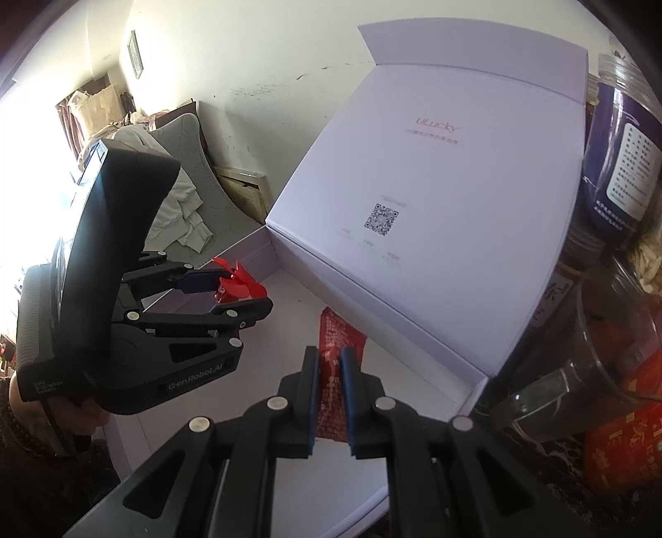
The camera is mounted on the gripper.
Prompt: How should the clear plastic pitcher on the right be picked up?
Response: By its handle, keeping it upright.

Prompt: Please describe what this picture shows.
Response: Two black grippers, one of them hand-held, are working with small red packaged items at an open white box, with jars and a clear pitcher on the right and a grey chair in the background.

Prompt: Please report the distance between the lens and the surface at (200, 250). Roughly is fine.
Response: 71 cm.

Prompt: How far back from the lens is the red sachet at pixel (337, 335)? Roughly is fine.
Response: About 13 cm.

